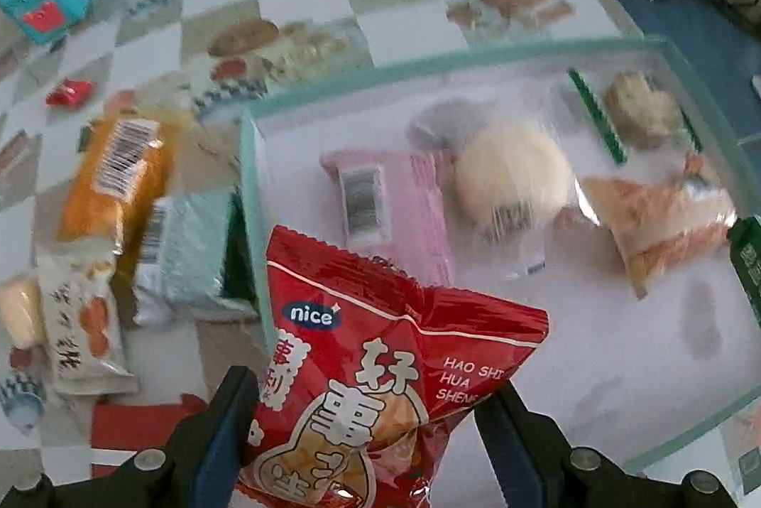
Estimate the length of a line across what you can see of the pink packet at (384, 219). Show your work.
Actual size ≈ 4.4 cm
Endpoints: (342, 226), (444, 210)
Apparent size = √((444 − 342)² + (226 − 210)²) = 103 px
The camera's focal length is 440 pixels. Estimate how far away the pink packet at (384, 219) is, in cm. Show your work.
Distance from the camera = focal length × actual size ÷ apparent size = 440 × 4.4 ÷ 103 = 18.8 cm
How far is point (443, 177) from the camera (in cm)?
19.7
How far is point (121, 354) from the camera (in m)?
0.205
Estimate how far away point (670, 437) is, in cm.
17.5
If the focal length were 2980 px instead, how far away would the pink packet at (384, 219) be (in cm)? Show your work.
Distance from the camera = focal length × actual size ÷ apparent size = 2980 × 4.4 ÷ 103 = 127.3 cm
